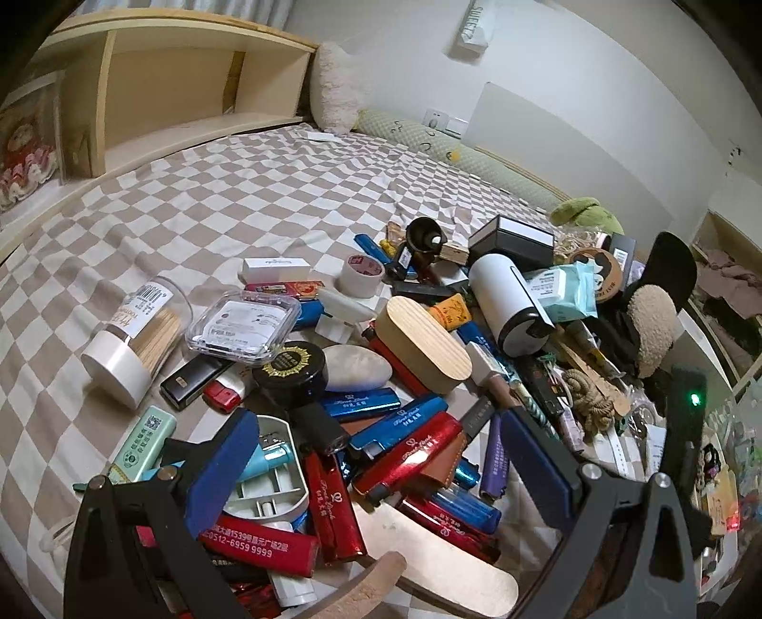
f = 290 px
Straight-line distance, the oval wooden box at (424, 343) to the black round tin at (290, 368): 106 mm.
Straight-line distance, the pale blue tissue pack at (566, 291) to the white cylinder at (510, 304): 104 mm.
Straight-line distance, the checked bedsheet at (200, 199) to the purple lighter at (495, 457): 442 mm.
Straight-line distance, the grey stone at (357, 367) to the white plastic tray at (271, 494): 109 mm.
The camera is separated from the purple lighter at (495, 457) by 200 mm.
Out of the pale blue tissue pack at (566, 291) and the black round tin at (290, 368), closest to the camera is the black round tin.
